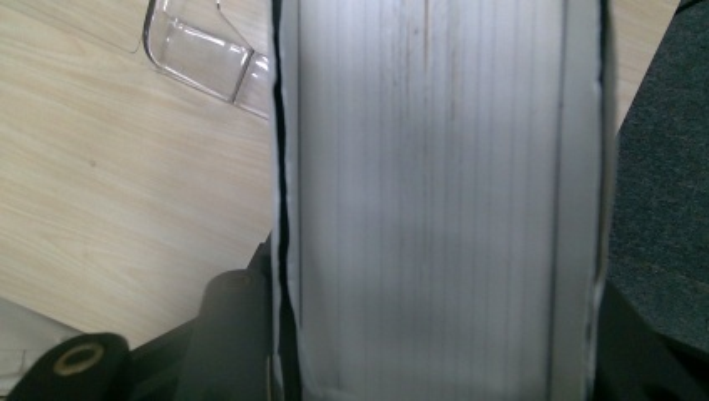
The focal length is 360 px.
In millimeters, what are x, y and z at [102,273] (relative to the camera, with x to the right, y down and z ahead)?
(-225, 66, 323)

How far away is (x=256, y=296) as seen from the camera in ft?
0.23

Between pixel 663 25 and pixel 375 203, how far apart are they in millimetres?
334

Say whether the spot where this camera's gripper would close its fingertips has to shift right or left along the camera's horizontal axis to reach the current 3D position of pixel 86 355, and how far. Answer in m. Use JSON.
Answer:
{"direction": "left", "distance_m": 0.051}

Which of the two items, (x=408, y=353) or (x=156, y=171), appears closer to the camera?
(x=408, y=353)

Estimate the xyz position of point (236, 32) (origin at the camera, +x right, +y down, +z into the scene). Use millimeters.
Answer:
(-95, -136, 293)

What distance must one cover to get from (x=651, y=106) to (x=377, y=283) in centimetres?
116.8

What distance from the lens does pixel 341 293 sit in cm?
6.6

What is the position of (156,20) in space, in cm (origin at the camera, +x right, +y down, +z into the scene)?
(-16.3, -14.8, 29.8)

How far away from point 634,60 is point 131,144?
16.17 inches

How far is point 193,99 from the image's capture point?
0.991 feet

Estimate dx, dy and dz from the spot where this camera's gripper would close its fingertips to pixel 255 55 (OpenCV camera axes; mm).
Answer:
(-89, -124, 182)

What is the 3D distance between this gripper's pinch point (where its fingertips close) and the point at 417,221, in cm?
4.9

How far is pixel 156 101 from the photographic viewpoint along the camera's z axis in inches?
12.00

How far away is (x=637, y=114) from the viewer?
0.92 m

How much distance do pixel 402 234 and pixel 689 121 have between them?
1216mm

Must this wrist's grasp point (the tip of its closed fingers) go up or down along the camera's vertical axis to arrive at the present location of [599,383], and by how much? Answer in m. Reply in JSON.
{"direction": "down", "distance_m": 0.021}

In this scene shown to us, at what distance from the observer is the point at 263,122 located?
299 mm

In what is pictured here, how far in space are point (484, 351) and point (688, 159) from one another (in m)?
1.21

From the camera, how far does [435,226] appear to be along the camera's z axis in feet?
0.21

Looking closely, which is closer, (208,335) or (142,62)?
(208,335)

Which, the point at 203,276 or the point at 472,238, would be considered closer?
the point at 472,238

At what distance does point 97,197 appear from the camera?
1.042ft

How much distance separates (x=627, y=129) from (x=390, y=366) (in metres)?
1.13

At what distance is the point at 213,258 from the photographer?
314 millimetres
